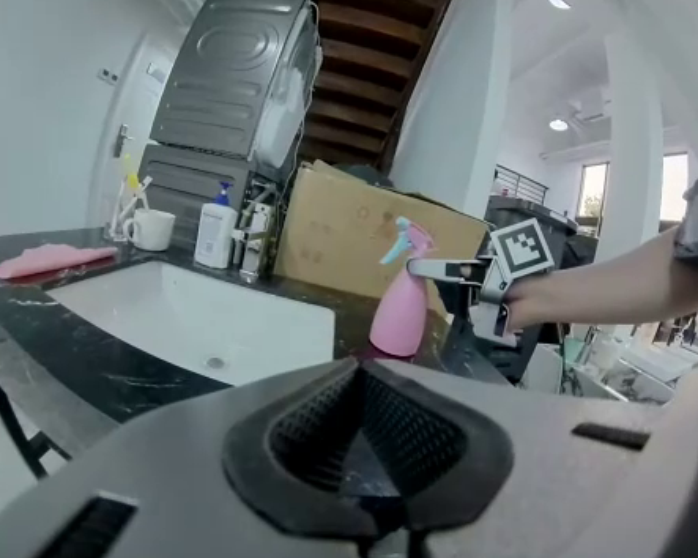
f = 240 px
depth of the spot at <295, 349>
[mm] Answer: 322 millimeters
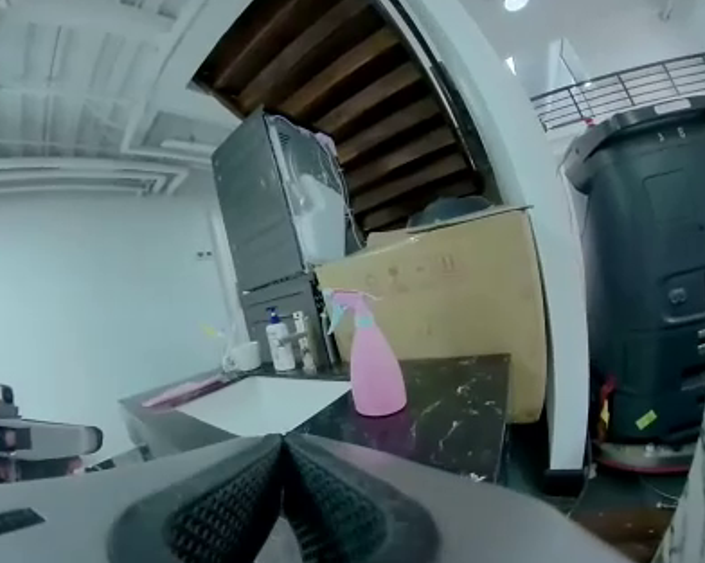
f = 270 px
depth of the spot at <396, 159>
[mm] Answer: 2250 millimeters
